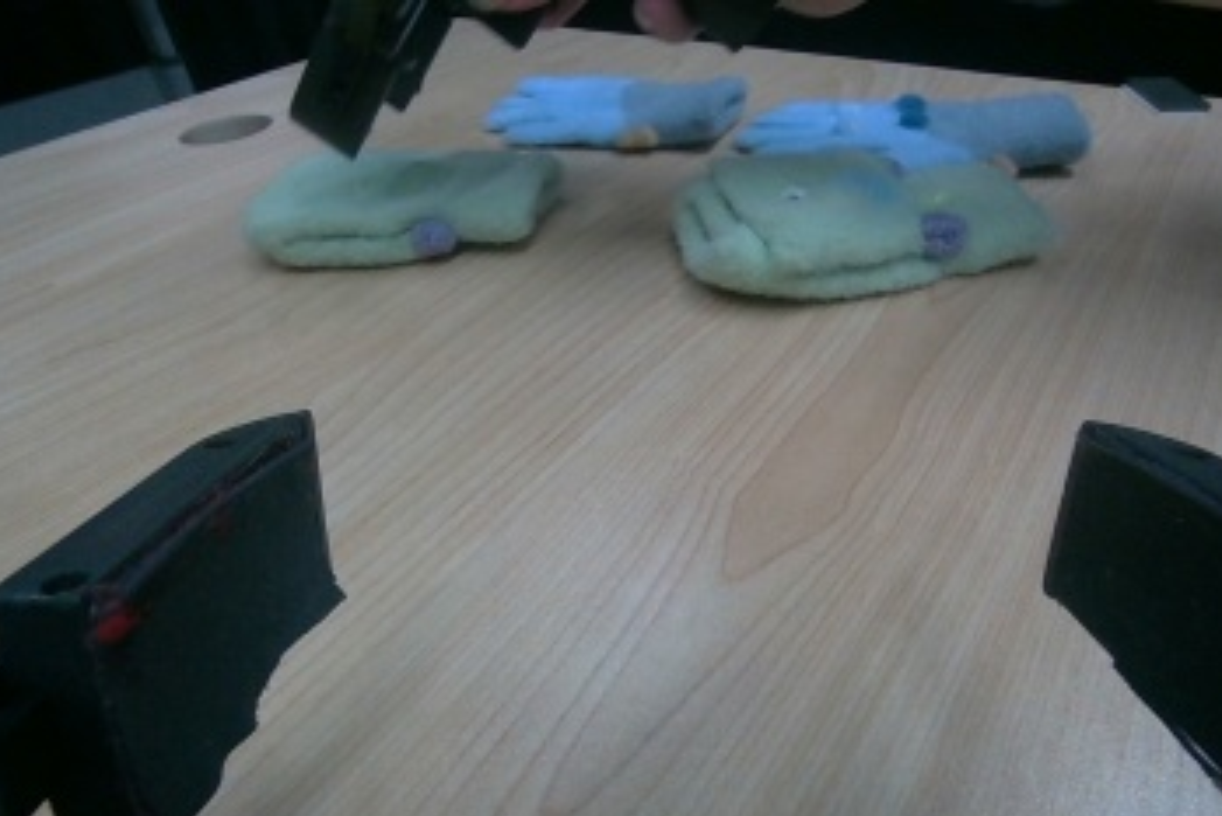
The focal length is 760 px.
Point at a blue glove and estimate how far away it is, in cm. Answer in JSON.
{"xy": [607, 113], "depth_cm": 36.3}
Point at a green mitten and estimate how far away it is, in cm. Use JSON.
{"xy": [386, 208], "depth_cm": 27.1}
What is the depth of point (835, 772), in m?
0.128
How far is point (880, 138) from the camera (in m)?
0.317
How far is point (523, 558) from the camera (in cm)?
16.8
